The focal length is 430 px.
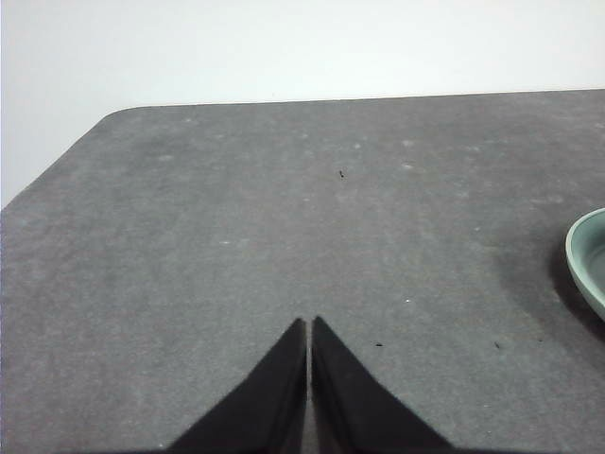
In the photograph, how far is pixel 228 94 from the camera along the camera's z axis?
0.684 m

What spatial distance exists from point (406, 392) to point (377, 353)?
30 millimetres

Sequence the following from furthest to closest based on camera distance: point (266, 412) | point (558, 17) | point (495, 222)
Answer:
point (558, 17)
point (495, 222)
point (266, 412)

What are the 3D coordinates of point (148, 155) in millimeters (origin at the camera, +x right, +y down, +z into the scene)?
(-197, -88, 528)

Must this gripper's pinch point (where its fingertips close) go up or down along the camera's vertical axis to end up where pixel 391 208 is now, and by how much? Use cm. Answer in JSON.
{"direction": "up", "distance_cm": 4.8}

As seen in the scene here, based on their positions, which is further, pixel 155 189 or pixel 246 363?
pixel 155 189

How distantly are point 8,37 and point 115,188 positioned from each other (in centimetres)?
37.3

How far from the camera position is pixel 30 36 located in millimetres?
625

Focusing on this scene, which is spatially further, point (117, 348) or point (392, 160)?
point (392, 160)

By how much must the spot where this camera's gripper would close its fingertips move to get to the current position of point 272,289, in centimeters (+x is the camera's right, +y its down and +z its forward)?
(-2.8, 1.6, 19.2)

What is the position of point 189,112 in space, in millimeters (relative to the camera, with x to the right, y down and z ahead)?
(-186, -179, 666)

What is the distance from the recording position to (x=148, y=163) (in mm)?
508

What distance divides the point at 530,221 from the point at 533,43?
430 millimetres

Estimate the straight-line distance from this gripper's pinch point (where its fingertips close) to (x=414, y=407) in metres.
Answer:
0.140

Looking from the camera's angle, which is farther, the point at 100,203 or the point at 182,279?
the point at 100,203

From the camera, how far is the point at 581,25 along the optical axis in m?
0.661

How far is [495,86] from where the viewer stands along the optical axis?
0.703 m

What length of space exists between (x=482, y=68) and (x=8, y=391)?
28.27 inches

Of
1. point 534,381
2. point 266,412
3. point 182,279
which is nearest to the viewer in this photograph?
point 266,412

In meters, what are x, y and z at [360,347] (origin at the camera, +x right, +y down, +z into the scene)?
(0.032, 0.075, 0.267)

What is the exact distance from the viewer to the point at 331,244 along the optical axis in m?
0.361

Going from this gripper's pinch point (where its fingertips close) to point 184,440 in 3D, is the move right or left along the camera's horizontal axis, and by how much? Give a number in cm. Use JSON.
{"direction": "left", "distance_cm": 2.1}

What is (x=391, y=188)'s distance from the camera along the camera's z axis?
442 millimetres

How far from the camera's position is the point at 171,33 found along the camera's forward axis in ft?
2.085

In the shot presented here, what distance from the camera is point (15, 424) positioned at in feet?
0.750

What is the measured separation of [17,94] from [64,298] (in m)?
0.517

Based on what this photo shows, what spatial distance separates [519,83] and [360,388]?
2.465 feet
